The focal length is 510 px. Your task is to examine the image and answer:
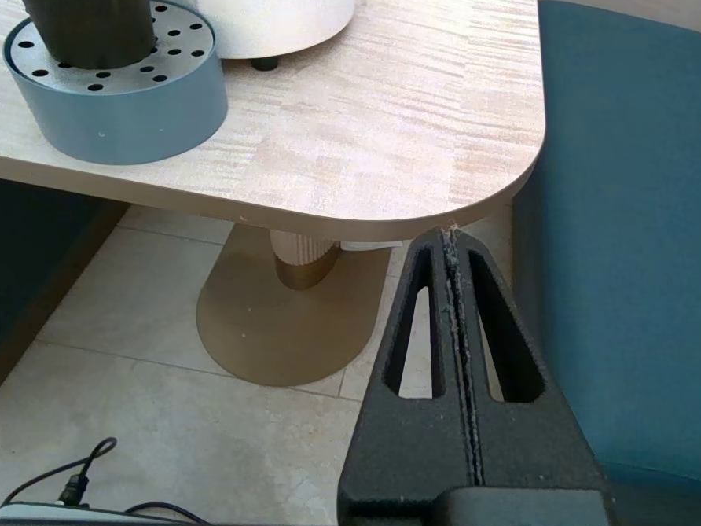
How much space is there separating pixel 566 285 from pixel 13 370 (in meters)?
1.045

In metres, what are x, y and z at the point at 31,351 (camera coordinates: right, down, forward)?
(-0.647, 0.179, 1.077)

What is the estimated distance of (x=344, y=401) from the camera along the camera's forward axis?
1.005 m

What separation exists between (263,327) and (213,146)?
810 millimetres

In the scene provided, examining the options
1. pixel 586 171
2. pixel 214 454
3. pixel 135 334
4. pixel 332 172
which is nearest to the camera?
pixel 332 172

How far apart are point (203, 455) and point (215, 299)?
34.6cm

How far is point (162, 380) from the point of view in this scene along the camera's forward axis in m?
1.037

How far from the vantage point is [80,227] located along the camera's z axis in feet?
3.704

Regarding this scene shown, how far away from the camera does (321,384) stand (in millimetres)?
1031

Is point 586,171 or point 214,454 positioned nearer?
point 586,171

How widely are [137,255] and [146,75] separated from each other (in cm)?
101.1

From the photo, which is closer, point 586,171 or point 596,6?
point 586,171

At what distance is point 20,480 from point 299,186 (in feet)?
3.003

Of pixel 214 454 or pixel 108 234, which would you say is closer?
pixel 214 454

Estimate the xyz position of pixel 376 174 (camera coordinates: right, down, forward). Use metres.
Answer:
(0.016, -0.057, 0.327)

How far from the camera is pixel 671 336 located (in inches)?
23.39

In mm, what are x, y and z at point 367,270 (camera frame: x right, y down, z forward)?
(39, 19, 1213)

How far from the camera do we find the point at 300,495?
35.35 inches

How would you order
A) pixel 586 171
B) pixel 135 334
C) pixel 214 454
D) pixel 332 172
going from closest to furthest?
pixel 332 172 < pixel 586 171 < pixel 214 454 < pixel 135 334

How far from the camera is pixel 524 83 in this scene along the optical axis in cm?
39.2

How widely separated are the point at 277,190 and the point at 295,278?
34.21 inches

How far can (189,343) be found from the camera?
3.561 feet

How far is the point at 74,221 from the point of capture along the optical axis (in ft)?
3.613
